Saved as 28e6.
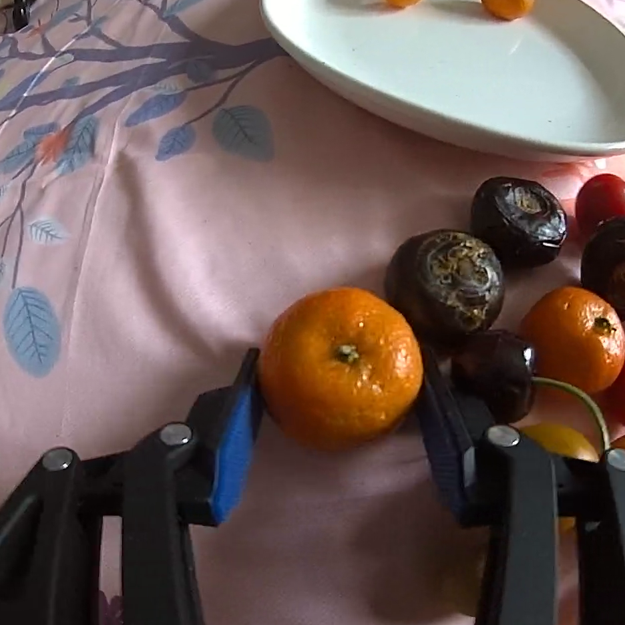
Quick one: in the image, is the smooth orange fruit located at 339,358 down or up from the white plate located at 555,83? Down.
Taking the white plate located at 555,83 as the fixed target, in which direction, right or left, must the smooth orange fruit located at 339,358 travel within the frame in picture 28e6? Right.
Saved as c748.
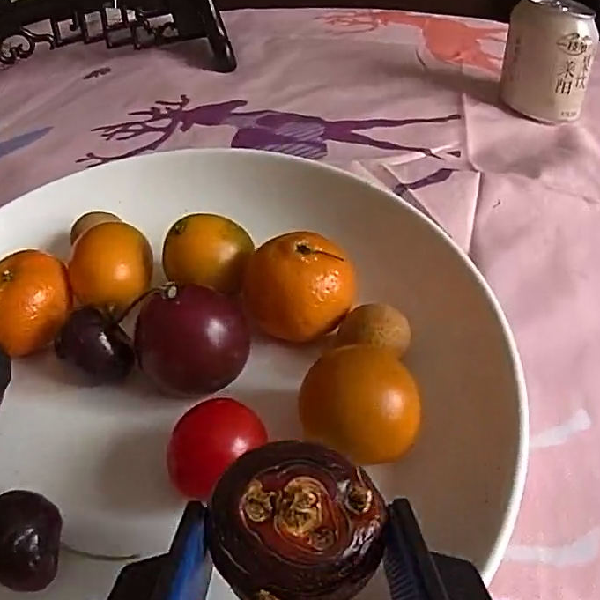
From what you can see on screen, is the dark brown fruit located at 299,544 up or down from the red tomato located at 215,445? Down.
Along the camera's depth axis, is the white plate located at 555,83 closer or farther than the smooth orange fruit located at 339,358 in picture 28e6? Farther.
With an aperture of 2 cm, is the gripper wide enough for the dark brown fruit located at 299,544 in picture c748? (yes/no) No.
